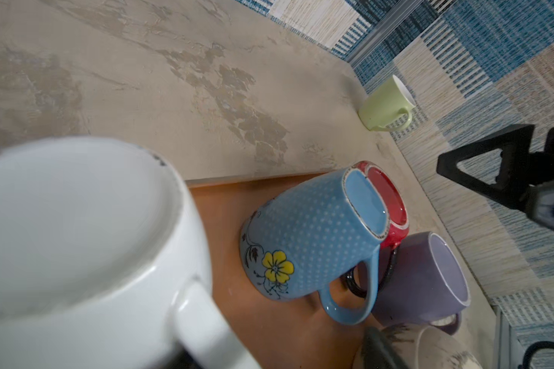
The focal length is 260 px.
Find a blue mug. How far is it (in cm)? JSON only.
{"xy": [318, 230], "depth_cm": 17.1}
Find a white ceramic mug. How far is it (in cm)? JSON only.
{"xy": [76, 276], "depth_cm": 5.5}
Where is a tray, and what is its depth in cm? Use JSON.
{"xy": [302, 347], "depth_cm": 21.1}
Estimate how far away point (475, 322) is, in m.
0.476
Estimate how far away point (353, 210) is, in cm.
16.2
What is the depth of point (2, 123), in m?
0.154
